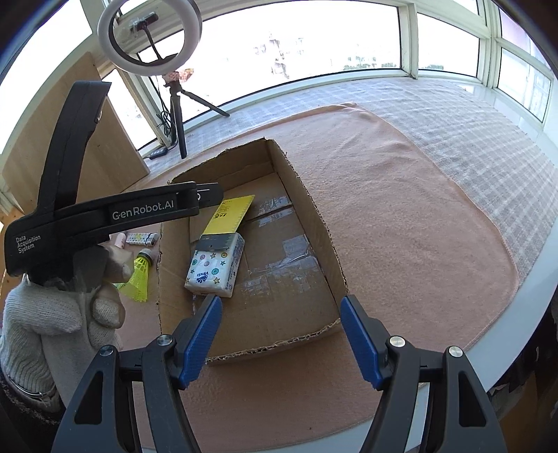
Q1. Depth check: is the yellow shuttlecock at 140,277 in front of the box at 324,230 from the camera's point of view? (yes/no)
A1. No

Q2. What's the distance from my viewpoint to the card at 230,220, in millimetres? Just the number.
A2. 265

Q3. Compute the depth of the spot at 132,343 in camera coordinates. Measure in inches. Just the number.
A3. 9.1

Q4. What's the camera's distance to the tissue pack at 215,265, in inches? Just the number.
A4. 8.8

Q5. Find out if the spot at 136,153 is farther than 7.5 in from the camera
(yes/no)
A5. Yes

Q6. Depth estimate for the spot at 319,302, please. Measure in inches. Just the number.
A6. 8.2

